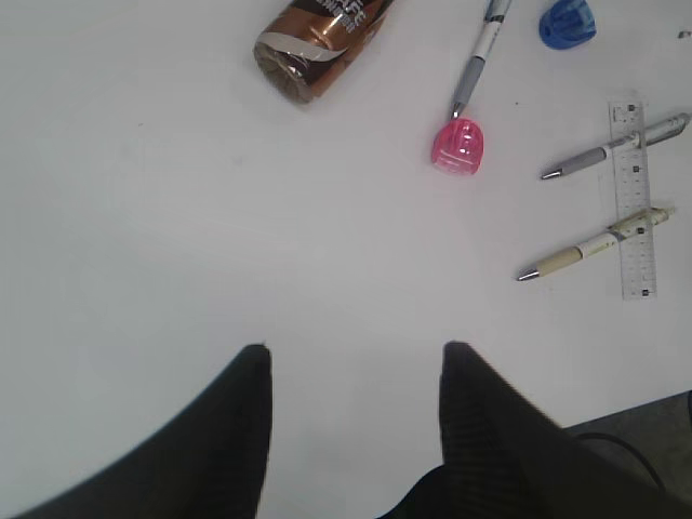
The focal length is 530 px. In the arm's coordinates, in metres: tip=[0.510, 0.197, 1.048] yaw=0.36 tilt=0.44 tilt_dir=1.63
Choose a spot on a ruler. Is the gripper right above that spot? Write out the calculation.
Ruler: pixel (638, 260)
Spot straight below the gripper: (298, 300)
Offset right in the image ~ 0.278 m
Offset up in the image ~ 0.035 m
Image right, in the arm's axes = (cos(yaw), sin(yaw)) = (cos(0.36), sin(0.36)) = (0.936, 0.352)
Image up, in the arm's axes = (-sin(yaw), cos(yaw)) = (-0.352, 0.936)
Move = offset right * image right + offset up * image up = 0.278 * (0.936, 0.352) + 0.035 * (-0.352, 0.936) = (0.248, 0.131) m
New position = tip + move = (0.510, 0.197) + (0.248, 0.131) = (0.758, 0.328) m
Distance to move = sqrt(0.248**2 + 0.131**2) = 0.280 m
Lined up (within 0.02 m)? 0.280 >= 0.02, so no
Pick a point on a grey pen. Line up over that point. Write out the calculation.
Grey pen: pixel (671, 127)
Spot straight below the gripper: (298, 300)
Offset right in the image ~ 0.303 m
Offset up in the image ~ 0.144 m
Image right, in the arm's axes = (cos(yaw), sin(yaw)) = (cos(0.36), sin(0.36)) = (0.936, 0.352)
Image up, in the arm's axes = (-sin(yaw), cos(yaw)) = (-0.352, 0.936)
Move = offset right * image right + offset up * image up = 0.303 * (0.936, 0.352) + 0.144 * (-0.352, 0.936) = (0.233, 0.241) m
New position = tip + move = (0.510, 0.197) + (0.233, 0.241) = (0.743, 0.438) m
Distance to move = sqrt(0.233**2 + 0.241**2) = 0.335 m
Already lined up (within 0.02 m)? 0.335 >= 0.02, so no
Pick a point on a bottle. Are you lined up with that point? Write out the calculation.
Bottle: pixel (316, 38)
Spot straight below the gripper: (298, 300)
Offset right in the image ~ 0.007 m
Offset up in the image ~ 0.177 m
Image right, in the arm's axes = (cos(yaw), sin(yaw)) = (cos(0.36), sin(0.36)) = (0.936, 0.352)
Image up, in the arm's axes = (-sin(yaw), cos(yaw)) = (-0.352, 0.936)
Move = offset right * image right + offset up * image up = 0.007 * (0.936, 0.352) + 0.177 * (-0.352, 0.936) = (-0.056, 0.168) m
New position = tip + move = (0.510, 0.197) + (-0.056, 0.168) = (0.454, 0.365) m
Distance to move = sqrt((-0.056)**2 + 0.168**2) = 0.177 m
Lined up (within 0.02 m)? 0.177 >= 0.02, so no
